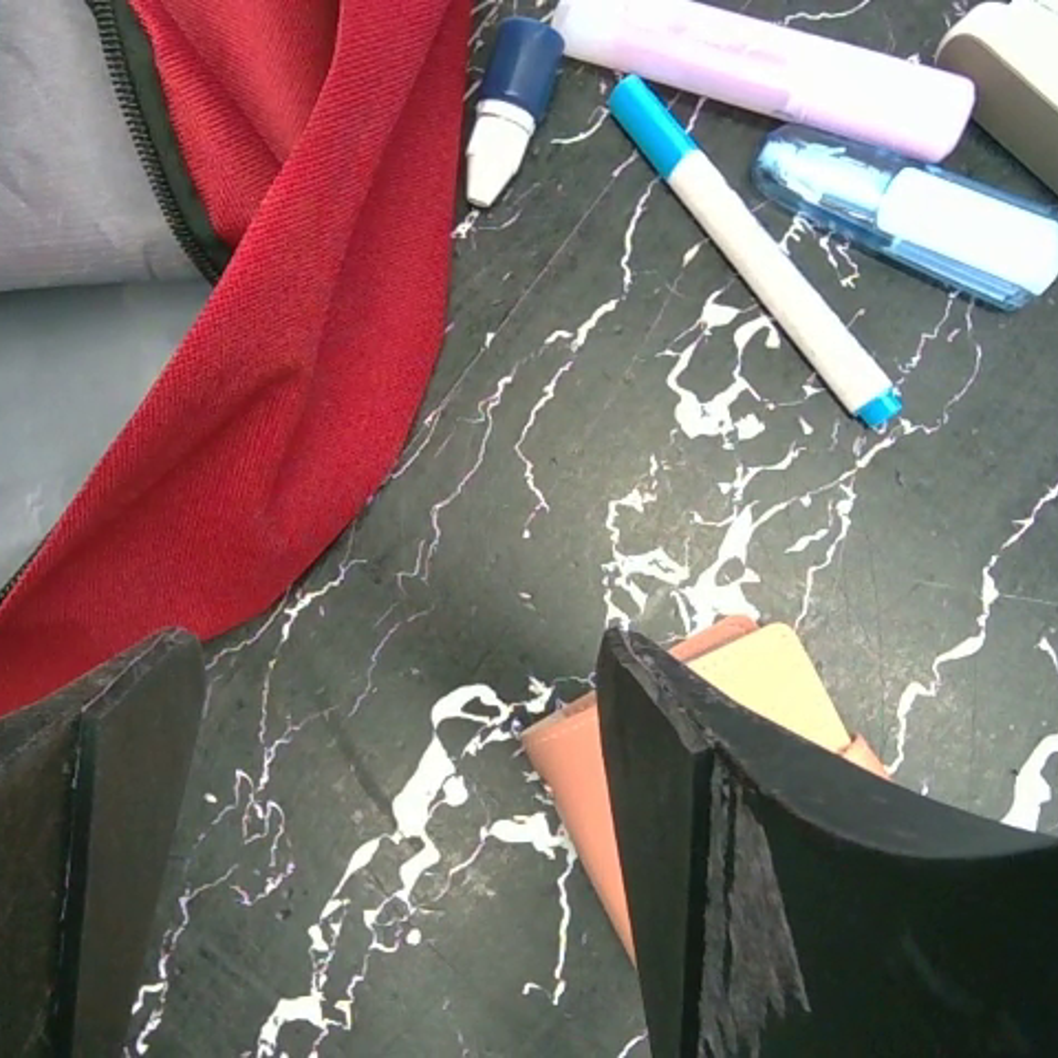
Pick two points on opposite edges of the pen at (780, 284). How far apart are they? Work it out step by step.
Actual span: about 12.3 cm
Opposite edges: (620, 84), (888, 420)
Span in the image = sqrt((888 - 620)^2 + (420 - 84)^2) = 430 px
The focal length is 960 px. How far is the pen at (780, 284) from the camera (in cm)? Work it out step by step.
Depth = focal length * actual span / span in the image = 960 * 12.3 / 430 = 27.5 cm
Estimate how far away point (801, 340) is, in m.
0.268
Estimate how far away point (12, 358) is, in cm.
28.0
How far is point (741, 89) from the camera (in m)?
0.268
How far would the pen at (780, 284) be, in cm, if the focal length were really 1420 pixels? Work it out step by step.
Depth = focal length * actual span / span in the image = 1420 * 12.3 / 430 = 40.6 cm
